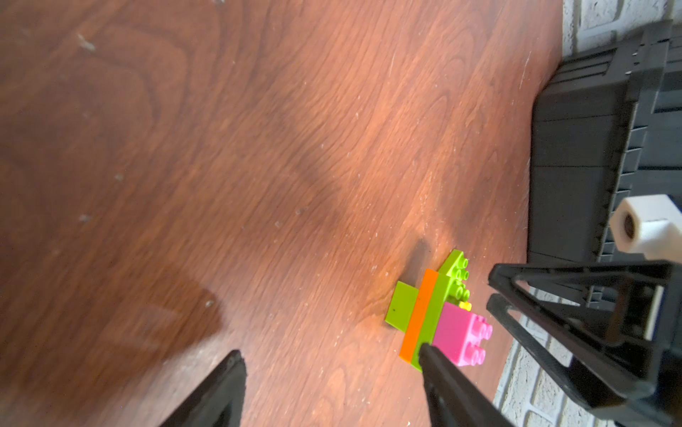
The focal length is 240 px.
Q: which direction should the gripper slide sideways so it gets farther from the long lime green brick located at (403, 300)?
1: left
2: right
A: 1
Q: Out of reach or not: with a 20 centimeters straight-line reach from the fingertips, is the pink brick located at (463, 328) out of reach?
1: No
2: Yes
A: 1
Q: So, are my fingers currently right of the orange lego block located at (427, 286)?
1: No
2: Yes
A: 1
